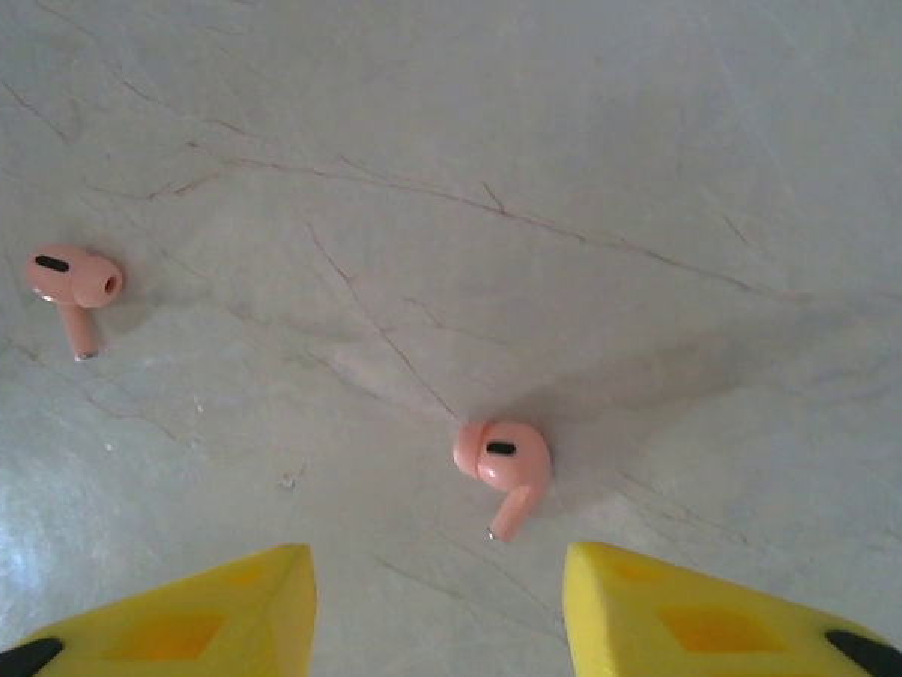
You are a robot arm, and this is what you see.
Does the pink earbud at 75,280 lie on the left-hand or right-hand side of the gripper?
left
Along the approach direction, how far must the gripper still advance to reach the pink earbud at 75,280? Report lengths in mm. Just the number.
73
